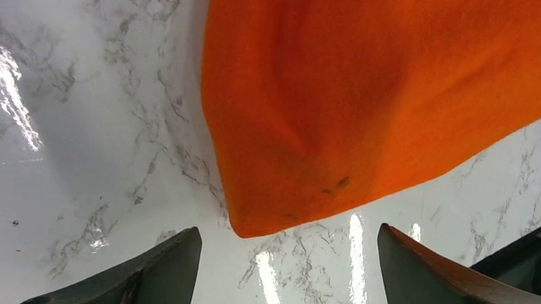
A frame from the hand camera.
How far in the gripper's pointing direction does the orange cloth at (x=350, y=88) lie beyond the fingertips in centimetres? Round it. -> 4
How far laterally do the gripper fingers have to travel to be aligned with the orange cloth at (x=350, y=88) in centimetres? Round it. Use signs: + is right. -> +3
